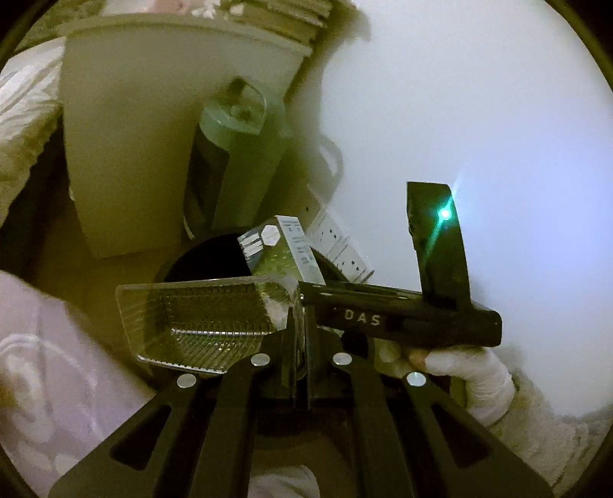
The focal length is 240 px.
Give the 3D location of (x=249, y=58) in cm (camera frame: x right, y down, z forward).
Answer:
(-11.6, -43.4, 37.5)

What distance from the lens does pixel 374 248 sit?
1.495 feet

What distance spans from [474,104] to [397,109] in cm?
14.9

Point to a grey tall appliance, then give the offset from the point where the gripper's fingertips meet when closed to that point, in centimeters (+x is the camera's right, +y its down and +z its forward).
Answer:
[234,153], offset (-12.2, -21.7, 25.4)

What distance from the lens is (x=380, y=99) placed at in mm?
369

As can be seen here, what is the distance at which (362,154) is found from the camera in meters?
0.435

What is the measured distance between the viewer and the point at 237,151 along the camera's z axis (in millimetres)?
382

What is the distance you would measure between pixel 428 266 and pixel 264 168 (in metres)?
0.400

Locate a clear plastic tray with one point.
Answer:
(199, 322)

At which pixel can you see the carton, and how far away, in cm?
(284,253), 19.8 cm

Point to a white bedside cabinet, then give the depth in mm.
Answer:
[146,126], 385 mm

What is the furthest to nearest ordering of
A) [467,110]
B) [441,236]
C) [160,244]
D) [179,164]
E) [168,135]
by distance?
1. [160,244]
2. [179,164]
3. [168,135]
4. [467,110]
5. [441,236]

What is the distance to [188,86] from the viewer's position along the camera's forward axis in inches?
14.25

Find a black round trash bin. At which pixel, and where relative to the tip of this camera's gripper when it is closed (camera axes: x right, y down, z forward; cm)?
(209, 261), offset (-12.6, -2.7, 17.3)

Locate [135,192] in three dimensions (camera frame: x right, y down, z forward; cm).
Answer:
(-45.0, -16.9, 50.3)

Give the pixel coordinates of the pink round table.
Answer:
[58, 375]

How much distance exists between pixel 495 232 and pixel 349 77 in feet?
1.397

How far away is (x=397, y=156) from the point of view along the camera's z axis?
378 millimetres

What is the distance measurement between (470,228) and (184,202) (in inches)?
25.15

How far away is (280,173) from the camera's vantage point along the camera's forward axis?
65.1cm

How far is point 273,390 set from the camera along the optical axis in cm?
7.0

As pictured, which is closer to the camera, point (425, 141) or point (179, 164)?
point (425, 141)

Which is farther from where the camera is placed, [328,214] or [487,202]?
[328,214]
